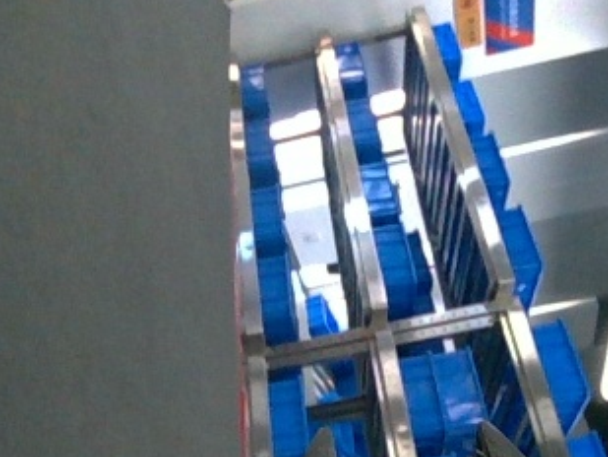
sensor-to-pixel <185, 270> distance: 28.9 inches
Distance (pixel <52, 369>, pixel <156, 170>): 12.8 inches
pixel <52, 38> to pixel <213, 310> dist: 13.8 inches
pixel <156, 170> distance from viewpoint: 28.2 inches
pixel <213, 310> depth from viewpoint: 31.6 inches
